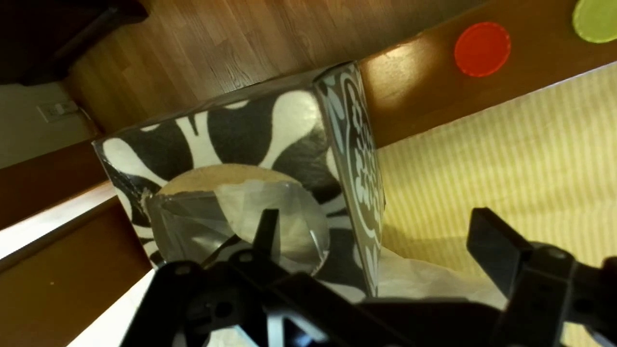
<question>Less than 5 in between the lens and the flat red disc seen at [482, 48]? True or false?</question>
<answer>False</answer>
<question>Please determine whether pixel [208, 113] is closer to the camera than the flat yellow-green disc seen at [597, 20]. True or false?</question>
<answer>True</answer>
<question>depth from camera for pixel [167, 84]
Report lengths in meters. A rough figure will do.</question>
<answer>About 1.31 m</answer>
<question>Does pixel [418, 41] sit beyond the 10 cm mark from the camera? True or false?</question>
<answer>True</answer>
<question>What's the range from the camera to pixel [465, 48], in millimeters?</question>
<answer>About 221 mm</answer>
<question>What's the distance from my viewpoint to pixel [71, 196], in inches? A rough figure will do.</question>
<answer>About 18 in</answer>
